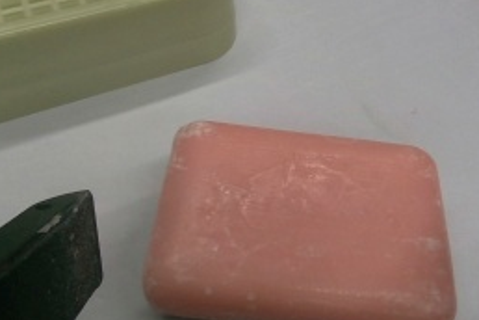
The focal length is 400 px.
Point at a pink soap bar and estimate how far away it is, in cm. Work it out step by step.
Pixel: (299, 242)
Edge pixels: (158, 215), (448, 247)
Apparent size = √((448 − 158)² + (247 − 215)²) = 292 px
Real size ≈ 7.2 cm
Distance from the camera = focal length × real size / apparent size = 400 × 7.2 / 292 = 9.9 cm
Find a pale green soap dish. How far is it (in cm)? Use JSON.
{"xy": [0, 38], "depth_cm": 12.0}
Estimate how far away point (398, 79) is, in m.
0.17
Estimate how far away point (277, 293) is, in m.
0.09
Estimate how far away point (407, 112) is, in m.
0.16
